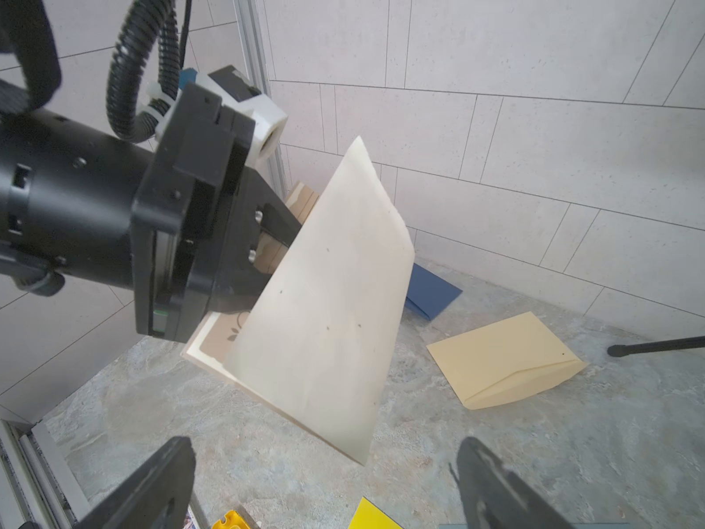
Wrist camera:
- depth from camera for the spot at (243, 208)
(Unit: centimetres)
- roughly 14.9 centimetres
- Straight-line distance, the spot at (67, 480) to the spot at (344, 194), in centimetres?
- roughly 58.8 centimetres
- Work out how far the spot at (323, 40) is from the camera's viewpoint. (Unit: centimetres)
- roughly 58.4 centimetres
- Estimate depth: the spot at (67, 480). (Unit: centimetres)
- roughly 38.9 centimetres
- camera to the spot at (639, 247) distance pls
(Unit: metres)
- roughly 0.504 metres
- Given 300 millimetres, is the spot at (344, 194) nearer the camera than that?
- yes
